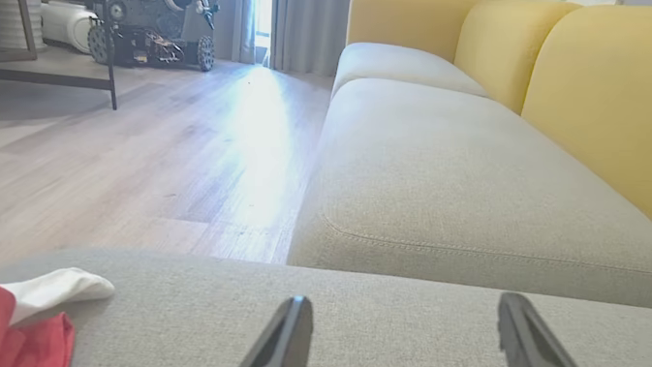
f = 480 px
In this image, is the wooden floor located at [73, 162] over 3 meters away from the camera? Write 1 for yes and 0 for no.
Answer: 0
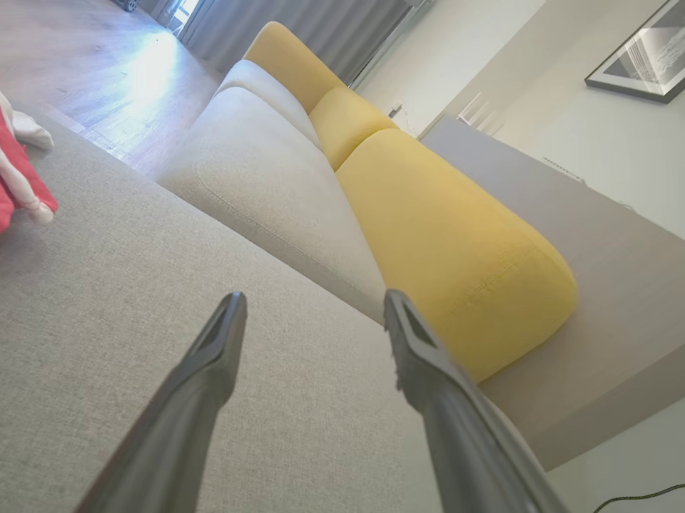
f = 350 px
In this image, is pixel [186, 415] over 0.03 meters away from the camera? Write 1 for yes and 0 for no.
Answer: 1
